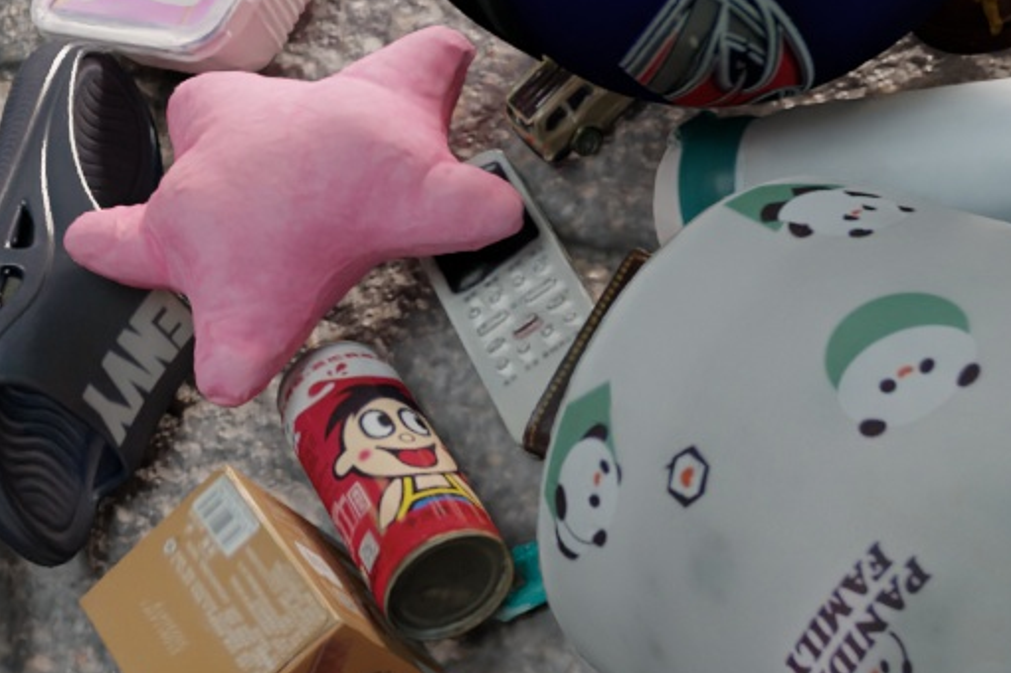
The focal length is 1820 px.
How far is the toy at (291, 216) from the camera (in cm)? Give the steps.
Opposite edges: (97, 275), (471, 40)
Actual span ~ 19.0 cm
Apparent span = sqrt((471 - 97)**2 + (275 - 40)**2) = 442 px
Depth = focal length * actual span / apparent span = 1820 * 19.0 / 442 = 78.2 cm
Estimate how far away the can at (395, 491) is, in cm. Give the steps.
Opposite edges: (312, 349), (473, 629)
Actual span ~ 12.9 cm
Apparent span = sqrt((473 - 312)**2 + (629 - 349)**2) = 323 px
Depth = focal length * actual span / apparent span = 1820 * 12.9 / 323 = 72.7 cm
